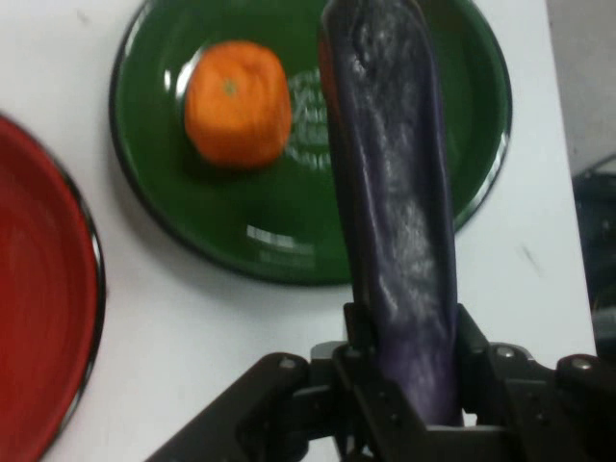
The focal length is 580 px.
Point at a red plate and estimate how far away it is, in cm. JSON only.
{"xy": [38, 299], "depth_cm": 31.9}
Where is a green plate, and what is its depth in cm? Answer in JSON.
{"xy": [288, 250], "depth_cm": 33.2}
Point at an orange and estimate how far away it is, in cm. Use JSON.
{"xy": [239, 103], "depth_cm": 31.1}
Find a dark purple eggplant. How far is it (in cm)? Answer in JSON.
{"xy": [394, 203], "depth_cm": 16.0}
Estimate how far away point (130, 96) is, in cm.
33.1
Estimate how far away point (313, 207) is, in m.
0.343
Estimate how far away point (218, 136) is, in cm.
31.6
